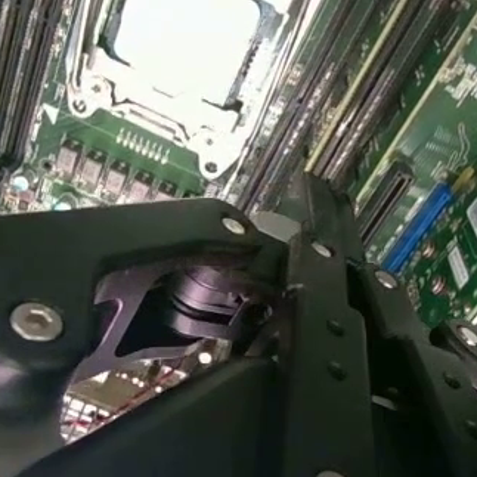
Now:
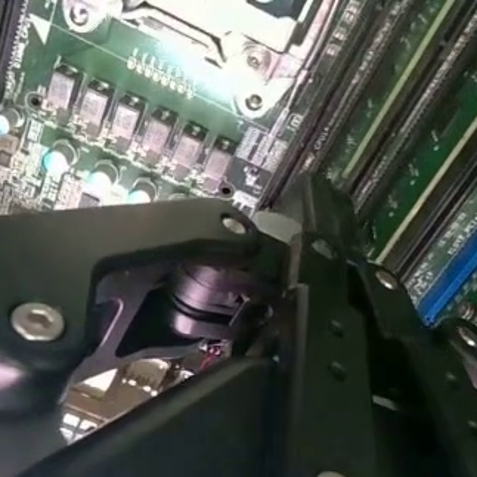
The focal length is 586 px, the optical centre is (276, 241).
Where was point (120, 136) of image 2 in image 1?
[111, 191]
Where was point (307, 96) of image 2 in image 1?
[251, 163]
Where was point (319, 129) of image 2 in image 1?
[261, 186]
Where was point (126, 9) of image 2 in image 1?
[114, 104]
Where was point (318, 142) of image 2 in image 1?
[261, 195]
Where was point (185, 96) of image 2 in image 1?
[160, 162]
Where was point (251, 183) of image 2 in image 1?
hidden
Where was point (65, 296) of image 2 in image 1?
on the gripper
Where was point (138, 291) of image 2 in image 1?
on the gripper
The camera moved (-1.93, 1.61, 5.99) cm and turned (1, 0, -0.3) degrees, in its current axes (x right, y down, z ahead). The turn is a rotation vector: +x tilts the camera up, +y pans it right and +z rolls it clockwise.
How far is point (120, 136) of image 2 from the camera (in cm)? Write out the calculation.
Same point in image 1: (111, 191)
Lens distortion: small
With the camera's turn undone = (111, 191) rotated by (-1, 0, 0.3) degrees = (111, 200)
Parallax in y = 200 − 136 = 64 px
Pixels from centre = 200 − 241 = -41 px
Depth = (focal length × move down − pixels from centre × move ahead) ÷ parallax = (586 × 1.61 − (-41) × 5.99) ÷ 64 = (943.46 − (-245.59)) ÷ 64 = 1189.05 ÷ 64 = 18.6 cm
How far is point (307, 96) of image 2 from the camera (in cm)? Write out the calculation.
Same point in image 1: (251, 163)
Lens distortion: small
With the camera's turn undone = (251, 163) rotated by (-1, 0, 0.3) degrees = (251, 173)
Parallax in y = 173 − 96 = 77 px
Pixels from centre = 173 − 241 = -68 px
Depth = (focal length × move down − pixels from centre × move ahead) ÷ parallax = (586 × 1.61 − (-68) × 5.99) ÷ 77 = (943.46 − (-407.32)) ÷ 77 = 1350.78 ÷ 77 = 17.5 cm
